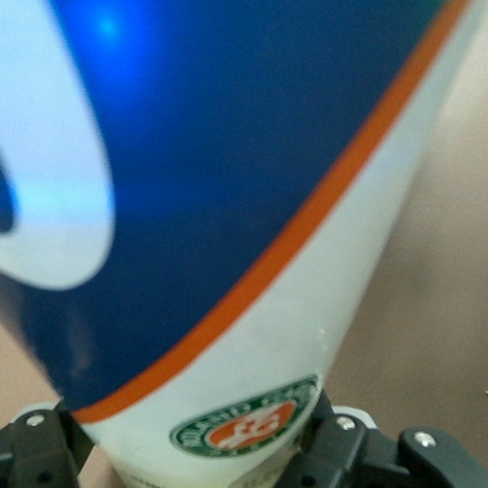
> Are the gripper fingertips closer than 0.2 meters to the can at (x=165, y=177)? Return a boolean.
true
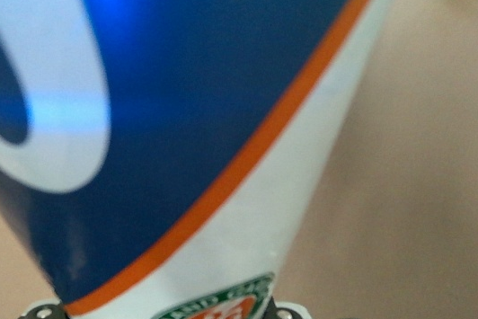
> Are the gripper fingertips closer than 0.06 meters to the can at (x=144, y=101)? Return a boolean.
false
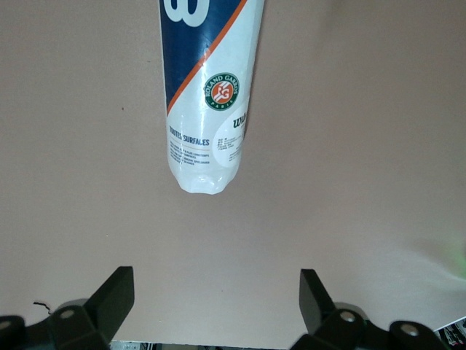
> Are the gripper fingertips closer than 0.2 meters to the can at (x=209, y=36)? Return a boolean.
true
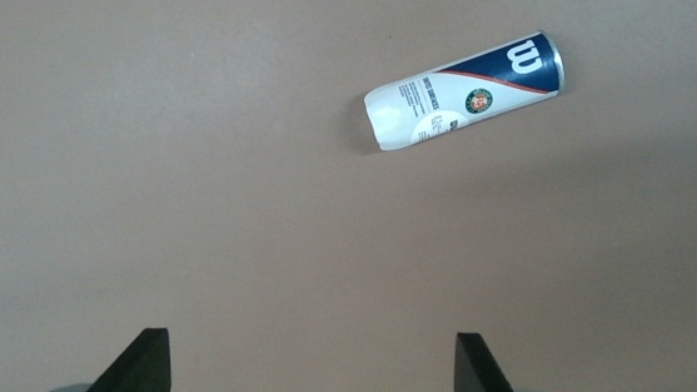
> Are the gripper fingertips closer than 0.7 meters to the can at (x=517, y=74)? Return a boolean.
true
